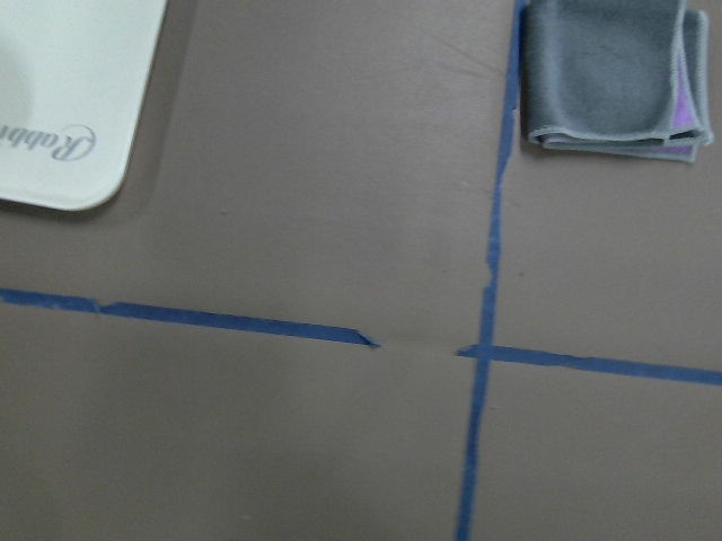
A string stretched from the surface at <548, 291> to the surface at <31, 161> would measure 376 millimetres.
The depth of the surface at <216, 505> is 348 millimetres.
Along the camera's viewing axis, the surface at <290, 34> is 387 millimetres out.
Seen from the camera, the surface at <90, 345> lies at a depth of 356 millimetres.
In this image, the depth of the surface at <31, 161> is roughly 364 millimetres.
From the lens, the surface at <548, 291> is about 373 millimetres away.
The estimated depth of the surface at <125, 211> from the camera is 367 millimetres.
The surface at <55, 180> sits 362 millimetres from the camera.
